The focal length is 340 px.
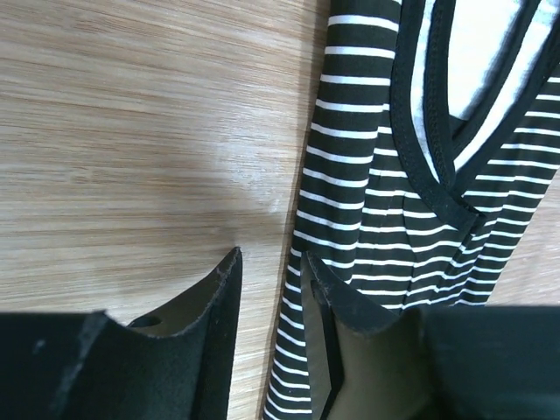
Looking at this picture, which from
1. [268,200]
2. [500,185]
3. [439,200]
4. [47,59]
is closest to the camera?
[47,59]

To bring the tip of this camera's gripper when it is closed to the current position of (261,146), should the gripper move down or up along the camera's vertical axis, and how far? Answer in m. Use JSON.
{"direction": "up", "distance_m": 0.044}

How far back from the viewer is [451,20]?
14.8cm

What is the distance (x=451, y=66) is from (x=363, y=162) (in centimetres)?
7.4

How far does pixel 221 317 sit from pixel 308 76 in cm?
9.6

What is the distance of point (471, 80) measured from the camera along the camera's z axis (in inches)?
6.89

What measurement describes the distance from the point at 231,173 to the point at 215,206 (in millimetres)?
15

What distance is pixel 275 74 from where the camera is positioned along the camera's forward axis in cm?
12.9

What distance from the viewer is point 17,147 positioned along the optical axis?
0.332 ft

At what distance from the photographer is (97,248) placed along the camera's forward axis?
0.123 metres

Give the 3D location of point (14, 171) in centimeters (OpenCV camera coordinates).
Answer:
(-8.1, -1.2, 10.3)

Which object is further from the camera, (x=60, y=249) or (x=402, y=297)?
(x=402, y=297)

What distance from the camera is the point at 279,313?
0.585 ft

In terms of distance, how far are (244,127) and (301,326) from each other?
10.4 cm

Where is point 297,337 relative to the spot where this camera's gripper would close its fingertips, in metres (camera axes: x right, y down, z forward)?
(0.012, 0.047, 0.028)

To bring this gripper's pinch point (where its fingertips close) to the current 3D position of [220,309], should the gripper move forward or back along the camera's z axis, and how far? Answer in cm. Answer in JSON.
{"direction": "back", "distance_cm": 6.2}

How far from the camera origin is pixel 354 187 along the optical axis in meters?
0.145

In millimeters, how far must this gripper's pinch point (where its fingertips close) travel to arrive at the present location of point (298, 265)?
21

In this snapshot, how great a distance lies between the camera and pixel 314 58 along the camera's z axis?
0.437ft

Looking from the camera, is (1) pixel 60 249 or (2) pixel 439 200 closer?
(1) pixel 60 249

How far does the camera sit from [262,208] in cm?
14.9

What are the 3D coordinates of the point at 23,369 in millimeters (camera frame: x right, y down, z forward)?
(-23, 14, 30)

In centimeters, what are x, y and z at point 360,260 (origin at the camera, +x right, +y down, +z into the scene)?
(4.3, 2.6, 18.5)

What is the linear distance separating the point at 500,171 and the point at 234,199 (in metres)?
0.167

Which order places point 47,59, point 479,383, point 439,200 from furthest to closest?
point 439,200 > point 47,59 > point 479,383

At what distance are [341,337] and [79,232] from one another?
101 mm

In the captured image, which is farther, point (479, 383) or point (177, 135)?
point (177, 135)
